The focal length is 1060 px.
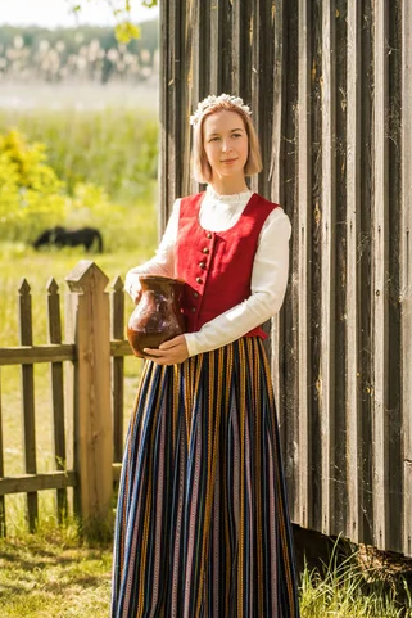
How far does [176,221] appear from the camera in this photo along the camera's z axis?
4127 millimetres

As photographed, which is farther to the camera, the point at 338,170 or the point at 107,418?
the point at 107,418

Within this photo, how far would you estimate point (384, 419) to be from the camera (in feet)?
13.4

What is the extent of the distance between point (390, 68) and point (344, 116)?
1.06 ft

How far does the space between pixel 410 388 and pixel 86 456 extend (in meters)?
2.35

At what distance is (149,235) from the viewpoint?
17.2m

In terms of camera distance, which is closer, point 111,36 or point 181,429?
point 181,429

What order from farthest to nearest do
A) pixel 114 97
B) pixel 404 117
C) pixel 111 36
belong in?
1. pixel 111 36
2. pixel 114 97
3. pixel 404 117

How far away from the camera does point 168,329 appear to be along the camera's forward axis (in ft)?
12.5

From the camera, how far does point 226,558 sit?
398 centimetres

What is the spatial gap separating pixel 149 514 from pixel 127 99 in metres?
22.1

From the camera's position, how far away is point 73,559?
17.5 feet

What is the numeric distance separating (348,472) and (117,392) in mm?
1990

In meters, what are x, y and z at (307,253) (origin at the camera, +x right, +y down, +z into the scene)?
(0.43, -0.24, 4.50)

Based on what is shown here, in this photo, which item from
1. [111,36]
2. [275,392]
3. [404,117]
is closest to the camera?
[404,117]

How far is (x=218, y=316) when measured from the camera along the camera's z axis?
3.82 m

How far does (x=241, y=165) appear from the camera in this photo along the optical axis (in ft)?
13.0

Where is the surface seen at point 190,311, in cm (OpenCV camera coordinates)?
(-6, 1, 394)

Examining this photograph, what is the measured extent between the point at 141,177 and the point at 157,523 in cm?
1923

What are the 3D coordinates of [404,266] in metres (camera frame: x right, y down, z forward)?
(0.75, -0.16, 3.95)

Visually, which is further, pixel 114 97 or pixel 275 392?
pixel 114 97

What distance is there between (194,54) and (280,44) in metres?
0.64

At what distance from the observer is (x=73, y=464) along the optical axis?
5.78 meters
